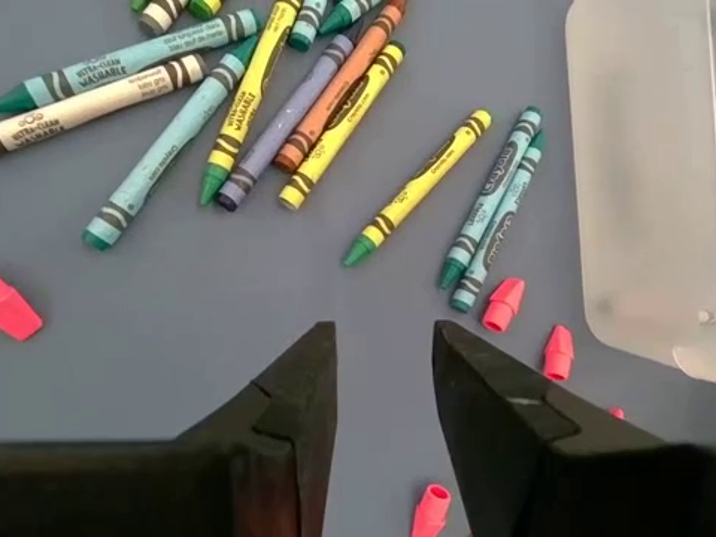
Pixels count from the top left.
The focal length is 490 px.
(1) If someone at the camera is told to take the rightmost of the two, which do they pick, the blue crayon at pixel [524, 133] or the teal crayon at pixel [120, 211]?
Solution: The blue crayon.
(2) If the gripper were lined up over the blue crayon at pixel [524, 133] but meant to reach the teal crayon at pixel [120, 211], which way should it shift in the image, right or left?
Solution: Left.
